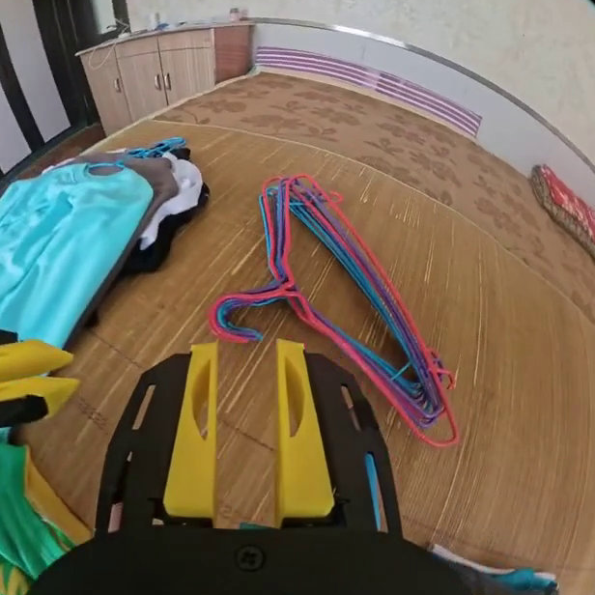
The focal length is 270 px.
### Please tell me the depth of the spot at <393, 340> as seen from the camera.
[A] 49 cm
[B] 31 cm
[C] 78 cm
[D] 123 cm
A

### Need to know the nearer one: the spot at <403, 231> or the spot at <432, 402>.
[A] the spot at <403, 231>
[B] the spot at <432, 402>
B

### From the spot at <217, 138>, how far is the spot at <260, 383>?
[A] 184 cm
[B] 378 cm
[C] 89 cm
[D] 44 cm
C

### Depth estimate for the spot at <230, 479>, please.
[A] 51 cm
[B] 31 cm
B

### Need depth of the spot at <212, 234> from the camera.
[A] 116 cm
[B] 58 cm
B

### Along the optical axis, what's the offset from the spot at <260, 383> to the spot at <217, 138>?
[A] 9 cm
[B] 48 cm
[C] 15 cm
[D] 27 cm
B

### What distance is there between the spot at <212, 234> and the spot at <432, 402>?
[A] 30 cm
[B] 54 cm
B

